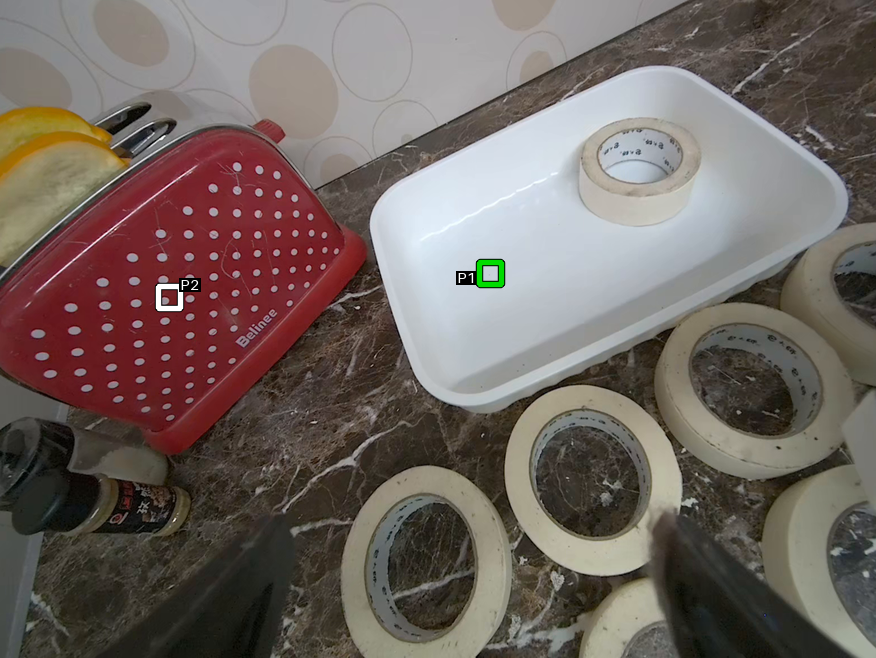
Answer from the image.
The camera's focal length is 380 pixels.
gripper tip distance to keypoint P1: 32 cm
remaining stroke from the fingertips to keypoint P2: 21 cm
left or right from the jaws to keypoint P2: left
